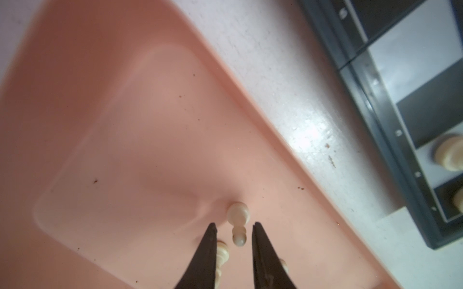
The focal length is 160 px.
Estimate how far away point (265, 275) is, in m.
0.06
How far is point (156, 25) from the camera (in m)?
0.08
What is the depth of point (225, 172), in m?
0.10
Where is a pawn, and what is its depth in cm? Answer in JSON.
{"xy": [238, 216], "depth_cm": 10.6}
